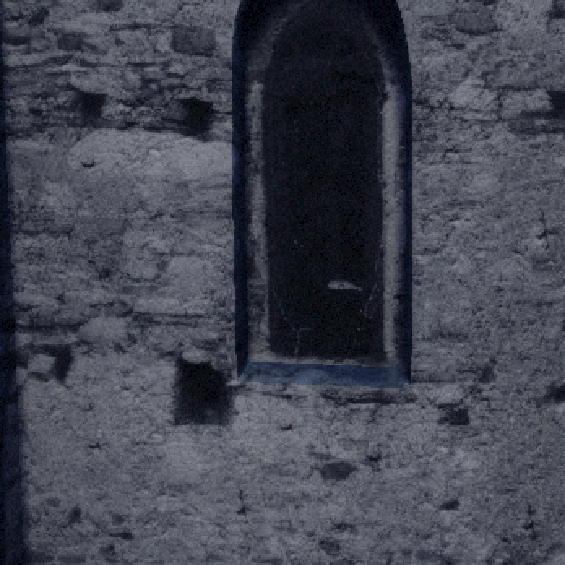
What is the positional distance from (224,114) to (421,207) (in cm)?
130

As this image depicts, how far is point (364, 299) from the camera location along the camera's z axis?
3.53m

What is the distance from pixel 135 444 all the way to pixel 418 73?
2871mm

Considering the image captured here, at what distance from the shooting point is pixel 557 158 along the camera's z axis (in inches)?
113

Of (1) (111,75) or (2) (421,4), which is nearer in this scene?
(2) (421,4)

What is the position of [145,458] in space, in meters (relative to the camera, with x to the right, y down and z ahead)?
(-0.86, 1.10, 3.48)

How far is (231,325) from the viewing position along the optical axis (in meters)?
3.27

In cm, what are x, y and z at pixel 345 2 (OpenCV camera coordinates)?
(41, -183, 322)

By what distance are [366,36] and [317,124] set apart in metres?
0.65

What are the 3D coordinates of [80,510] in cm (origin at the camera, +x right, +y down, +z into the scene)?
(-129, 145, 360)

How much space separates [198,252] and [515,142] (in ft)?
6.55

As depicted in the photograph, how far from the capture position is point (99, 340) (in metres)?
3.39

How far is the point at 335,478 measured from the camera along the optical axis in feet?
11.0

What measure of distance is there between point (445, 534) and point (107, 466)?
7.13 feet

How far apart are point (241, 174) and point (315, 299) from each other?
98 centimetres

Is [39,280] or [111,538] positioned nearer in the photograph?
[39,280]

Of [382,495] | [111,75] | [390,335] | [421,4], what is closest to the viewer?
[421,4]

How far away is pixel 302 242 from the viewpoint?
11.5 feet

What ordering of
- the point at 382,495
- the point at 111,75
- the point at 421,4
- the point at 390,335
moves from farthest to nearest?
the point at 390,335 → the point at 382,495 → the point at 111,75 → the point at 421,4

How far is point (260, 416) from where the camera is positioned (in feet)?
11.0

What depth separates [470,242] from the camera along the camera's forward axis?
3.01 meters

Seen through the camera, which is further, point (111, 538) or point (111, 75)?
point (111, 538)

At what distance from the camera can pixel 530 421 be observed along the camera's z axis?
313 cm
